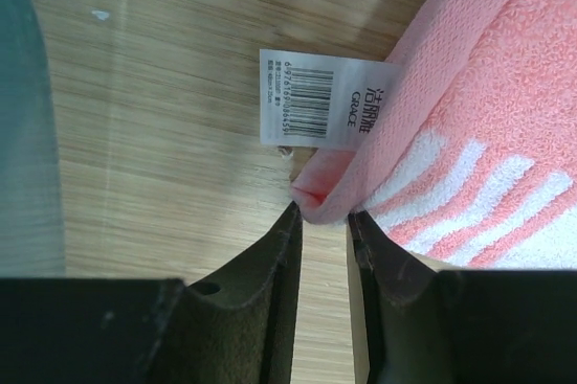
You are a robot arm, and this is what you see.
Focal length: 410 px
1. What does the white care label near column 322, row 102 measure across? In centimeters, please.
3.4
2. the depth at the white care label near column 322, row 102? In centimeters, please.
11.9
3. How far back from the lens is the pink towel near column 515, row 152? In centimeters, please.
12.7
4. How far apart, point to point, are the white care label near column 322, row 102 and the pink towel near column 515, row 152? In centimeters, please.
6.2
